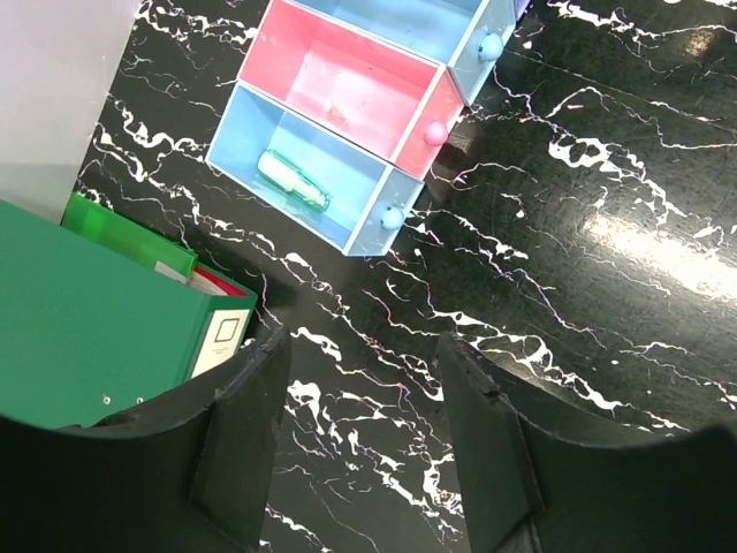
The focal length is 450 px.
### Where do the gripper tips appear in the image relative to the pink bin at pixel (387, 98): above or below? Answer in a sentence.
The gripper tips appear below the pink bin at pixel (387, 98) in the image.

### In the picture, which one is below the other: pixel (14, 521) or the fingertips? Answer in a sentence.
In the picture, pixel (14, 521) is below the fingertips.

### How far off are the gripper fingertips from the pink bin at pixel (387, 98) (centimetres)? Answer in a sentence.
It's 31 centimeters.

